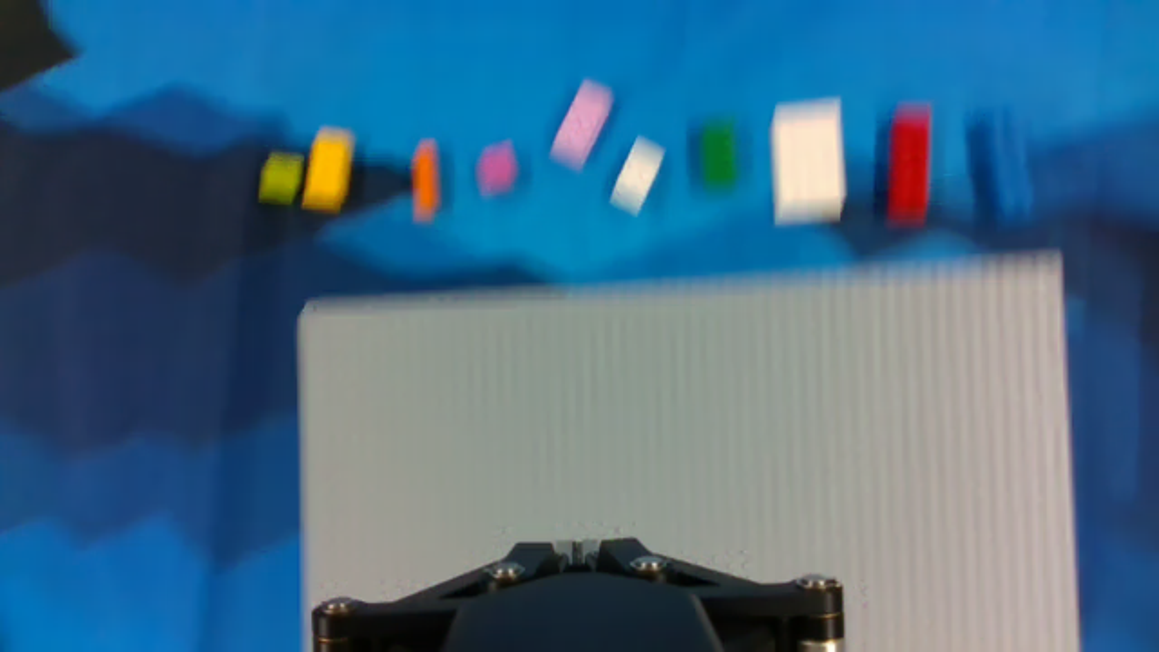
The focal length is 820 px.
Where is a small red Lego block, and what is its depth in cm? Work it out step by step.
Location: (911, 118)
Edge pixels: (907, 225), (912, 106)
Apparent size = sqrt((912 - 907)^2 + (225 - 106)^2) = 119 px
Physical size ≈ 6.0 cm
Distance from the camera = focal length * physical size / apparent size = 820 * 6.0 / 119 = 41.3 cm
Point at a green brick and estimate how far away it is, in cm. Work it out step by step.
Location: (283, 169)
Edge pixels: (278, 204), (284, 154)
Apparent size = sqrt((284 - 278)^2 + (204 - 154)^2) = 50 px
Physical size ≈ 2.6 cm
Distance from the camera = focal length * physical size / apparent size = 820 * 2.6 / 50 = 42.6 cm
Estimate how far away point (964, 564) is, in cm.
40.6
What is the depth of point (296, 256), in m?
0.432
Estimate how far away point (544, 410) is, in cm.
42.1
